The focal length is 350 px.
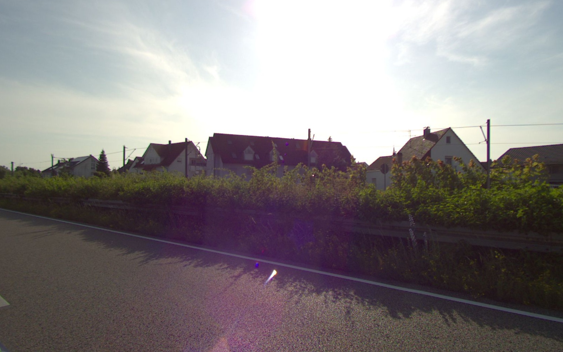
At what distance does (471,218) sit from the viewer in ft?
17.1

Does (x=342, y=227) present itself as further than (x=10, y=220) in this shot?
No

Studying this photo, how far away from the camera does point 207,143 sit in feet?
215

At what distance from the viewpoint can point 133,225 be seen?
414 inches

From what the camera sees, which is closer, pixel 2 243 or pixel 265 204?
pixel 265 204

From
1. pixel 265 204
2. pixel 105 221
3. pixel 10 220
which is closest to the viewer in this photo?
pixel 265 204

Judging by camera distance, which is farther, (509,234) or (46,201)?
(46,201)

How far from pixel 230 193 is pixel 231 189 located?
47.7 inches

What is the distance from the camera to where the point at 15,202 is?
21645 millimetres

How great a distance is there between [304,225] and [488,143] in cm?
2656

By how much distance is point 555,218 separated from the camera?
4.57 m

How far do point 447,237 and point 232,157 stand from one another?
192 feet

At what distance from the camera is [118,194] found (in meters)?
13.3

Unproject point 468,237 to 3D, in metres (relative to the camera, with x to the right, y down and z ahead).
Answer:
(2.74, 0.88, 5.21)

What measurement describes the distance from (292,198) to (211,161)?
58115 millimetres

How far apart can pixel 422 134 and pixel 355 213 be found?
1757 inches

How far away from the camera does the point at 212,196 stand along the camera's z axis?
931 cm

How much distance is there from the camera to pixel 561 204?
15.3ft

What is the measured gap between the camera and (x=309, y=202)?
23.2ft

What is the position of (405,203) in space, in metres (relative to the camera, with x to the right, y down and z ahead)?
(2.17, 0.46, 6.18)

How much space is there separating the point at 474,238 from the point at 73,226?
11.9 meters

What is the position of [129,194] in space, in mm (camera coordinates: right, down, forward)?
(-5112, 605, 11728)

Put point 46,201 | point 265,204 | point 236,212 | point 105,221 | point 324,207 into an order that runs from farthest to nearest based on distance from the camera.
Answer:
point 46,201, point 105,221, point 236,212, point 265,204, point 324,207
